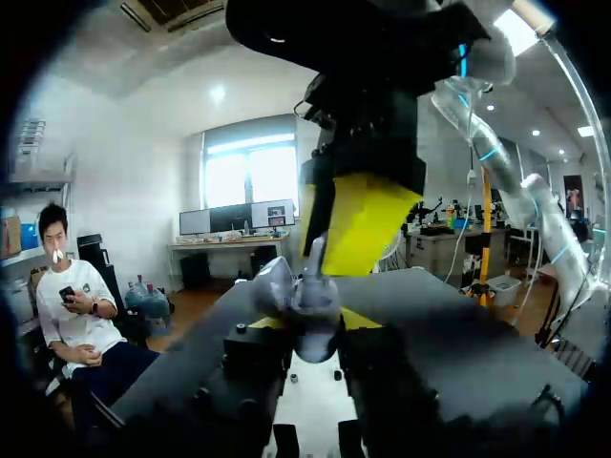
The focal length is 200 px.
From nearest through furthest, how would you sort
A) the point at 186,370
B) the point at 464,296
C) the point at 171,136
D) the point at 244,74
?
1. the point at 186,370
2. the point at 464,296
3. the point at 244,74
4. the point at 171,136

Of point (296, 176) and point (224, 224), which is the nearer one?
point (224, 224)

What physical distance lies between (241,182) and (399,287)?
9.565 ft

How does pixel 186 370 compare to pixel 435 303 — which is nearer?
pixel 186 370

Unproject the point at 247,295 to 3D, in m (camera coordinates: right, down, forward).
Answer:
(-0.202, 0.188, 0.568)

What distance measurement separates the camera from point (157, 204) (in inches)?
83.01

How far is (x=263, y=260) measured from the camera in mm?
2202

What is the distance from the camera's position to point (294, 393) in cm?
19.8

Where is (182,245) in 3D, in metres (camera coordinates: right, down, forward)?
(-1.694, 0.158, 2.193)

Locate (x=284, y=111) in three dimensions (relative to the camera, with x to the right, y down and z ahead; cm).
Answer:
(-43.4, -181.3, 256.5)

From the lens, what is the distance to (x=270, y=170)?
2873 mm

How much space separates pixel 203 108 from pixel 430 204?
11.761 ft

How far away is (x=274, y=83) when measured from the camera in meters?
1.915

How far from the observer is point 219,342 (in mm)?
319

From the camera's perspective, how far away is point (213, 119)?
2.413 meters

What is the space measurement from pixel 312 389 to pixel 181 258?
311.7 centimetres

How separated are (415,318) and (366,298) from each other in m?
0.158

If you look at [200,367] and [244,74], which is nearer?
[200,367]

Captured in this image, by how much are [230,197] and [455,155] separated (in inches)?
148.38

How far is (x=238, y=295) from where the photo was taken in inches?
22.37

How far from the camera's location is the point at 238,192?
292.9cm

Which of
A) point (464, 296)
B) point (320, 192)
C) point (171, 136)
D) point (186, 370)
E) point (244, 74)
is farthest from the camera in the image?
point (171, 136)

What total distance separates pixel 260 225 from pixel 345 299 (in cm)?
219.1
